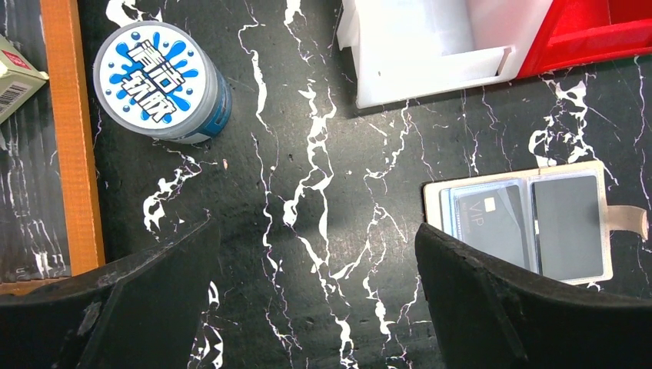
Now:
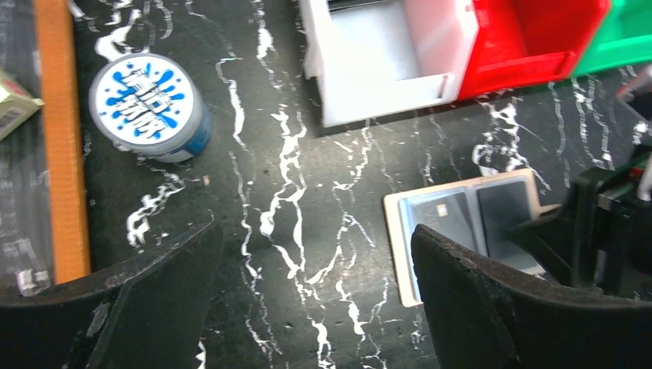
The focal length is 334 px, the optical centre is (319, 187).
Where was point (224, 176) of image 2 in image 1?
[243, 160]
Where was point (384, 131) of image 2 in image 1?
[426, 112]
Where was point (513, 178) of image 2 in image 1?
[579, 171]
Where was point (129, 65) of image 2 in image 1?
[135, 36]
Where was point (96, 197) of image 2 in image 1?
[110, 179]
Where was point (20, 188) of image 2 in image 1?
[31, 168]
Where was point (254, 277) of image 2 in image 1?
[275, 269]
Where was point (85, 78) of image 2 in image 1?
[94, 49]
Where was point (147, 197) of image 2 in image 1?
[162, 181]
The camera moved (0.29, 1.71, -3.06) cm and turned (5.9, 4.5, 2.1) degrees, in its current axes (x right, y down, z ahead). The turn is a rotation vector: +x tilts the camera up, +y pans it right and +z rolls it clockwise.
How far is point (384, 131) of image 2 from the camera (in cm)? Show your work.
Match in image 1: (426, 112)
Lens distortion: small
Without the rotation = (426, 112) rotated by (-5.9, -4.5, -2.1) degrees = (394, 145)
Disparity in y = 145 - 131 = 14 px
Pixels from centre = 145 - 187 = -42 px
Depth = (focal length * move down - pixels from centre * move ahead) / disparity = (334 * 1.71 - (-42) * (-3.06)) / 14 = (571.14 - 128.52) / 14 = 442.62 / 14 = 31.6 cm
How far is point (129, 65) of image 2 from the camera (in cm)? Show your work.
Match in image 1: (135, 36)
Lens distortion: small
Without the rotation = (135, 36) rotated by (-5.9, -4.5, -2.1) degrees = (103, 77)
Disparity in x = 103 - 129 = -26 px
Pixels from centre = 103 - 319 = -216 px
Depth = (focal length * move right - pixels from centre * move ahead) / disparity = (334 * 0.29 - (-216) * (-3.06)) / (-26) = (96.86 - 660.96) / (-26) = -564.1 / (-26) = 21.7 cm
